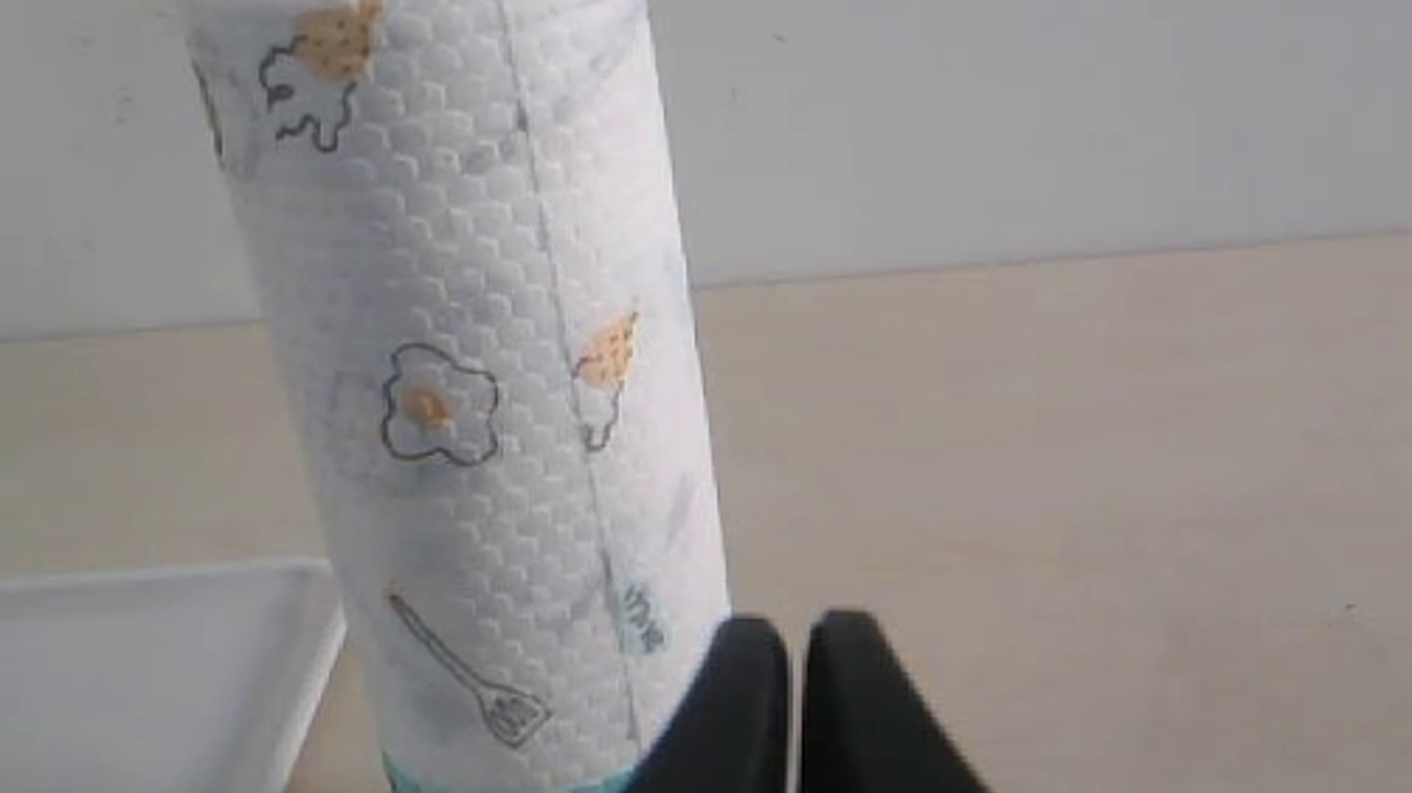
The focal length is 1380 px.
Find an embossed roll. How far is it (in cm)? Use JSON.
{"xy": [431, 94], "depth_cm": 22.2}
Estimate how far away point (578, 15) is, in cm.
23.2
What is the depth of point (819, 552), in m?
0.49
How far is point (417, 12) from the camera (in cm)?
21.7
